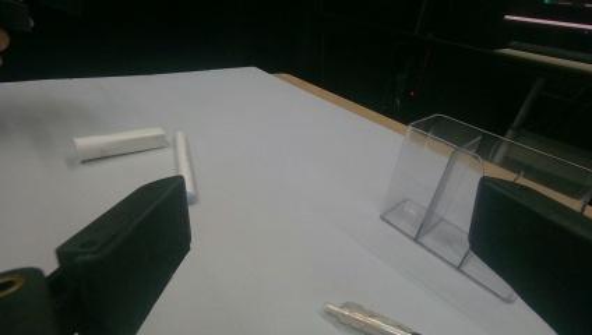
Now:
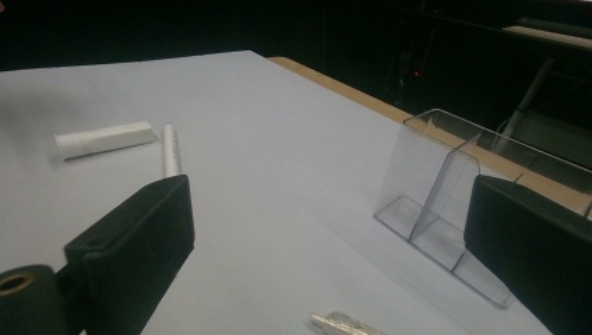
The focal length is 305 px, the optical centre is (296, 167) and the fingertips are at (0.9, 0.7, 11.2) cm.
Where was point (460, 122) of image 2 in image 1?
[461, 126]
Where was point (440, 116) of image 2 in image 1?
[442, 121]
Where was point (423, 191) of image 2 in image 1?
[426, 195]
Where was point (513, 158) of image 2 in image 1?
[509, 168]
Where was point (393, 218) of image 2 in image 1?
[399, 219]
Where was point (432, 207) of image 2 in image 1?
[436, 209]
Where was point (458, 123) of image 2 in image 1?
[460, 127]
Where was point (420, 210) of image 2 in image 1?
[425, 212]
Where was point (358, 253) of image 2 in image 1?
[367, 250]
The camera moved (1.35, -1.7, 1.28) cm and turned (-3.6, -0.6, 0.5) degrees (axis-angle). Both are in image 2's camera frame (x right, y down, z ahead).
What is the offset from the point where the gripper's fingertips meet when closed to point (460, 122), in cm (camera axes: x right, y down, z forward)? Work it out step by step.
In image 1: (461, 126)
Lens distortion: small
Without the rotation = (461, 126) rotated by (3.6, 0.6, -0.5) degrees = (466, 105)
Shift in y = 105 - 122 = -17 px
Pixels from centre = 105 - 167 = -62 px
Depth = (focal length * move down - pixels from centre * move ahead) / shift = (305 * (-1.7) - (-62) * 1.28) / (-17) = (-518.5 - (-79.36)) / (-17) = -439.14 / (-17) = 25.8 cm
Right of the camera: about 14.0 cm
Down from the camera: about -3.9 cm
Offset = (right, down, depth) - fingertips = (14.0, -3.9, 25.8) - (0.9, 0.7, 11.2) = (13.1, -4.6, 14.6) cm
Between the fingers? no
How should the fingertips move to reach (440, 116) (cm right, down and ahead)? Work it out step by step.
In image 1: (442, 121)
Lens distortion: small
Without the rotation = (442, 121) rotated by (3.6, 0.6, -0.5) degrees = (447, 100)
Shift in y = 100 - 116 = -16 px
Pixels from centre = 100 - 167 = -67 px
Depth = (focal length * move down - pixels from centre * move ahead) / shift = (305 * (-1.7) - (-67) * 1.28) / (-16) = (-518.5 - (-85.76)) / (-16) = -432.74 / (-16) = 27.0 cm
Right of the camera: about 12.9 cm
Down from the camera: about -4.5 cm
Offset = (right, down, depth) - fingertips = (12.9, -4.5, 27.0) - (0.9, 0.7, 11.2) = (12.0, -5.2, 15.8) cm
Between the fingers? no
